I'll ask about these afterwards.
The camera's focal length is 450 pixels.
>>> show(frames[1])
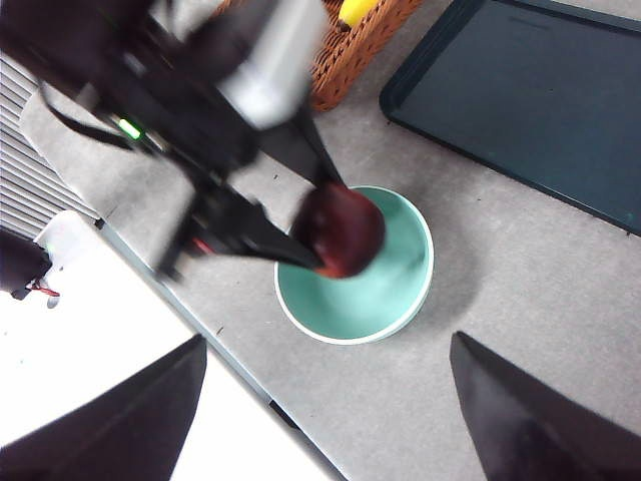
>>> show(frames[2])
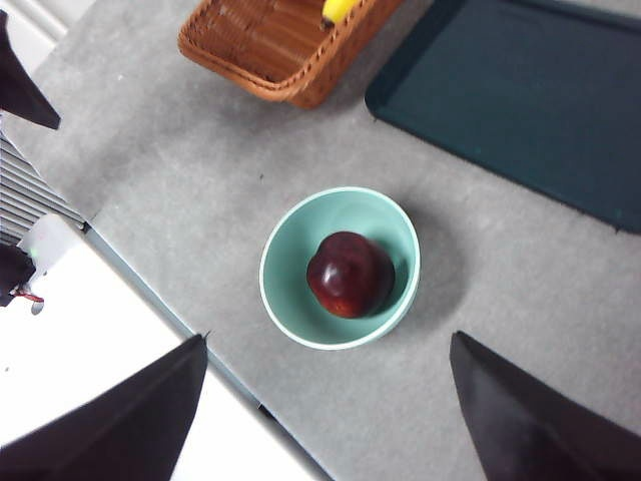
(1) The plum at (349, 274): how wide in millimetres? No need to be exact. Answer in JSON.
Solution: {"result_mm": 61}
